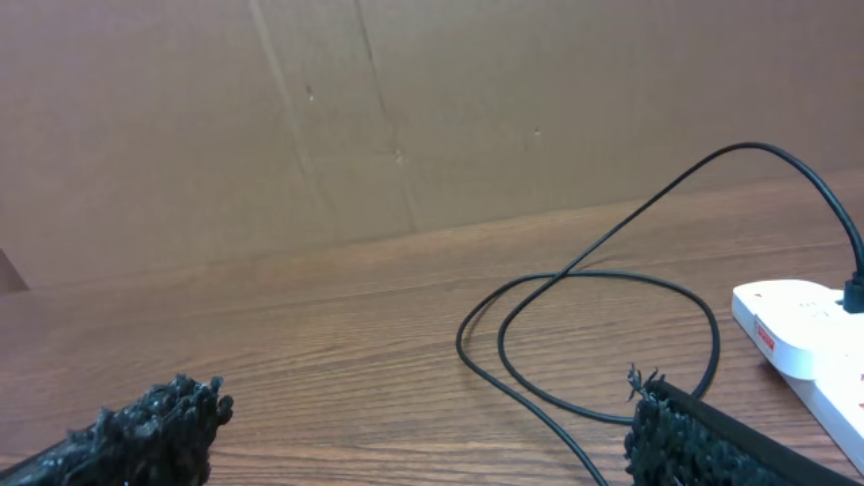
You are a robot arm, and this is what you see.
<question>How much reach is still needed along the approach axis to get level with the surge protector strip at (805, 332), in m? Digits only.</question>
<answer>0.139</answer>
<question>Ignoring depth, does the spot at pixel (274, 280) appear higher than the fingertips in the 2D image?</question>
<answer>yes</answer>
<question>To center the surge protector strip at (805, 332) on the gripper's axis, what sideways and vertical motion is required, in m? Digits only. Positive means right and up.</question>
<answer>(0.220, -0.084)</answer>
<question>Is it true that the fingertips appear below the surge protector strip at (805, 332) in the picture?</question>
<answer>yes</answer>
